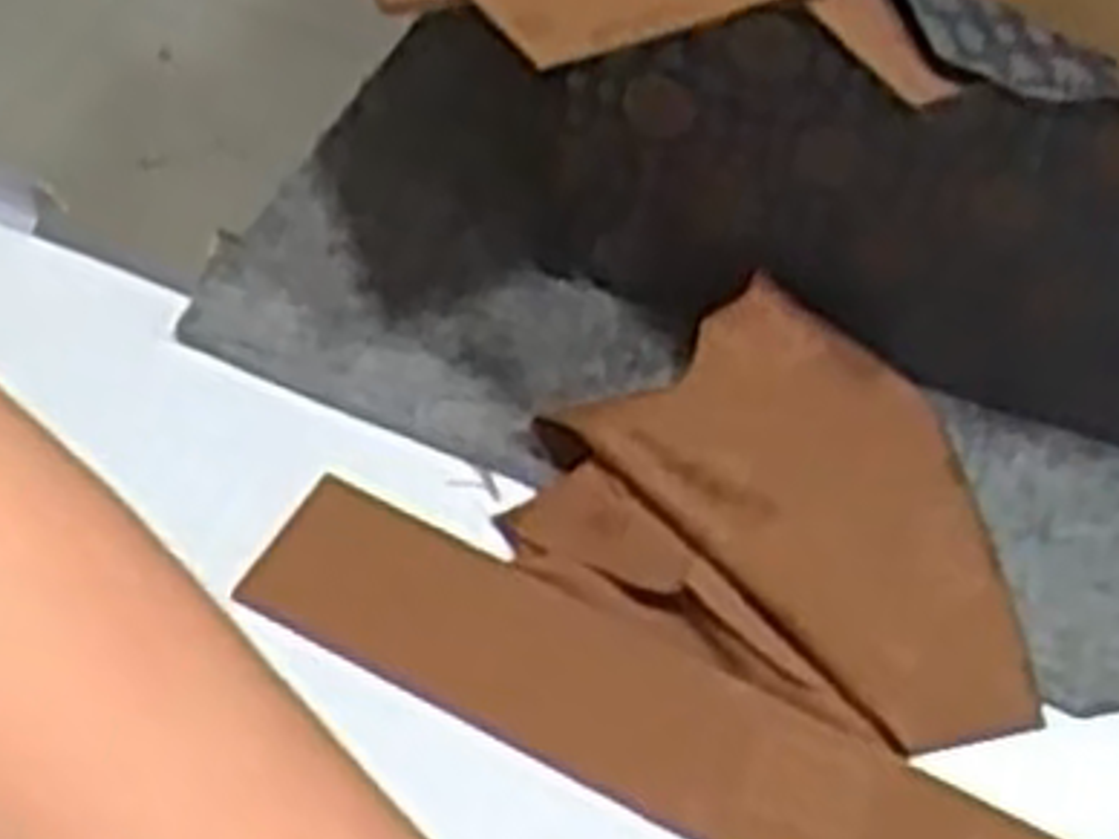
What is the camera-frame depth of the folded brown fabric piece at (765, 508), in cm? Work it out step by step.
Edges: (570, 408), (1035, 727)
Physical span parallel to the image plane ≈ 18.3 cm
Span in pixels = √((1035 − 570)² + (727 − 408)²) = 564 px
Focal length ≈ 2010 px
Distance from the camera = focal length × physical span ÷ span in pixels = 2010 × 18.3 ÷ 564 = 65.2 cm
